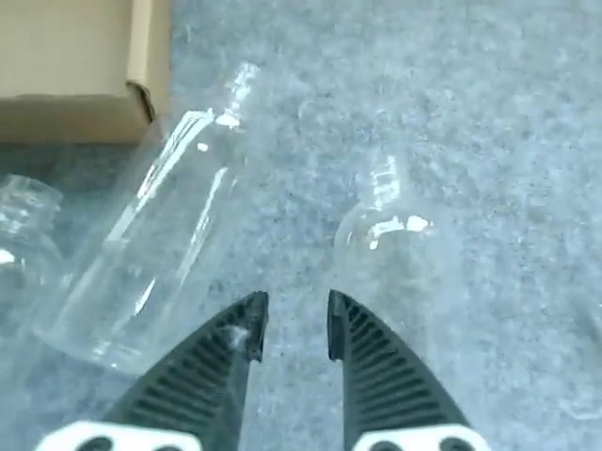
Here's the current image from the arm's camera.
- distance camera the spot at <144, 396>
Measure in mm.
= 82
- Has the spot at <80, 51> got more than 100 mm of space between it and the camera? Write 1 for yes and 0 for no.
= 1
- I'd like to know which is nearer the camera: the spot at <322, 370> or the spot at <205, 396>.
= spot at <205, 396>
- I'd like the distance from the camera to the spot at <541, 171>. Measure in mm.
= 185
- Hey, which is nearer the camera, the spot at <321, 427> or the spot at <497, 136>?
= spot at <321, 427>
